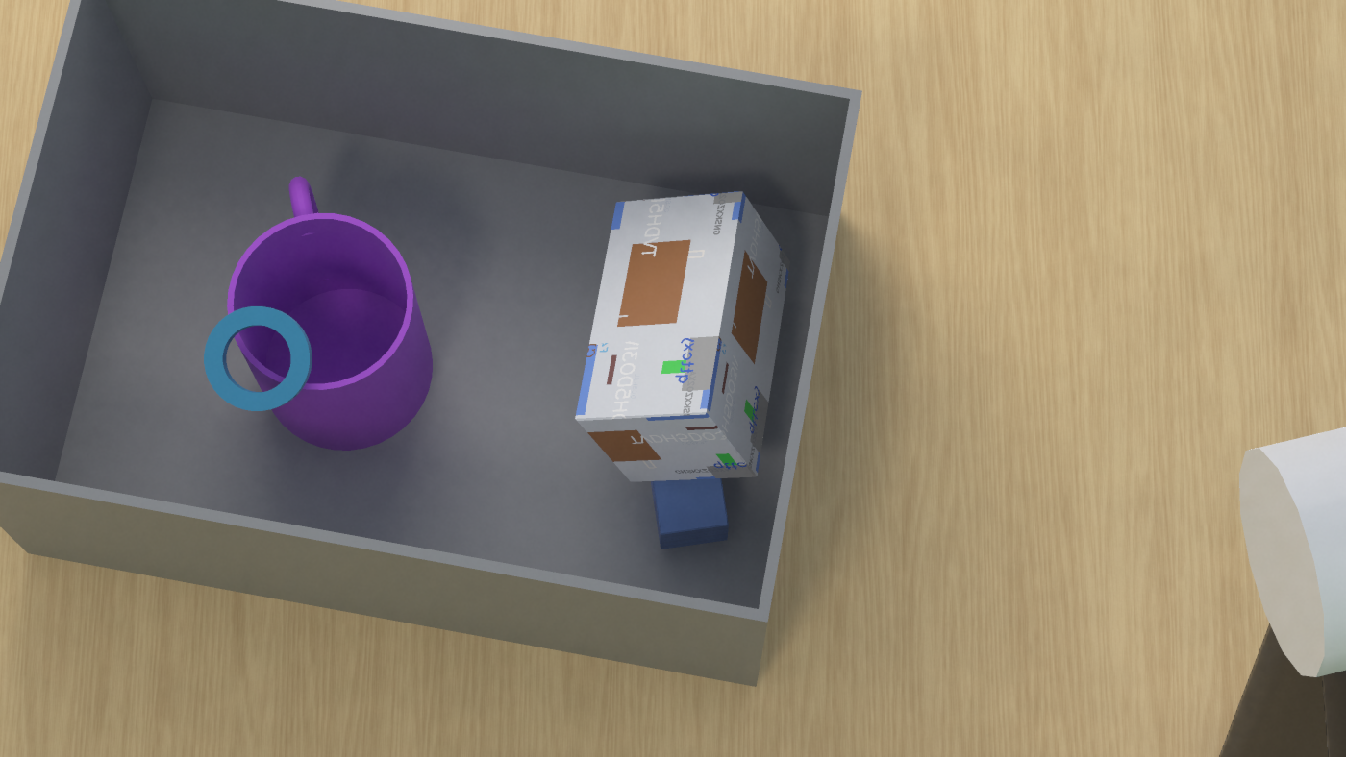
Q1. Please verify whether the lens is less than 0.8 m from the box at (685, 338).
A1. nope

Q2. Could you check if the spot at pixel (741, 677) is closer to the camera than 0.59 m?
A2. nope

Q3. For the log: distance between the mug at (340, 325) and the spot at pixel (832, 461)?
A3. around 0.27 m

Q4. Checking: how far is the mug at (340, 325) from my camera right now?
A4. around 1.44 m

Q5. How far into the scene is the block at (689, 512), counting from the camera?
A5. around 1.38 m

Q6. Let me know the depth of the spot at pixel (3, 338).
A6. around 1.29 m

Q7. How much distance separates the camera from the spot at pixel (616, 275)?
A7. around 1.37 m

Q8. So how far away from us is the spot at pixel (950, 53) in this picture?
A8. around 1.49 m

